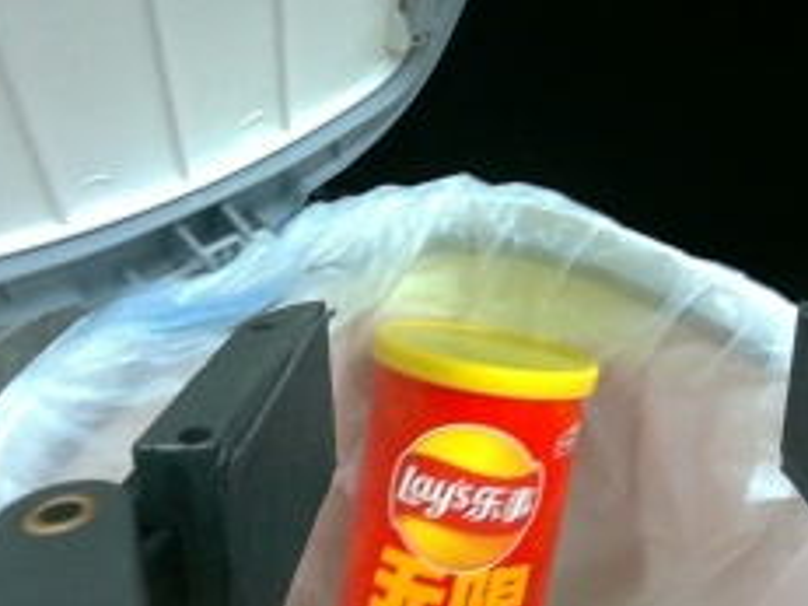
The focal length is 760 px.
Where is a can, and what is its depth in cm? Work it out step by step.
Position in the image: (466, 544)
Edge pixels: (356, 514), (554, 541)
Span in the image = sqrt((554 - 356)^2 + (541 - 514)^2) = 200 px
Physical span ≈ 6.0 cm
Distance = focal length * physical span / span in the image = 760 * 6.0 / 200 = 22.8 cm
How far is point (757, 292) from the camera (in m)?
0.21
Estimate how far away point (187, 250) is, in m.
0.21
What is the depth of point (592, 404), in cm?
26.9
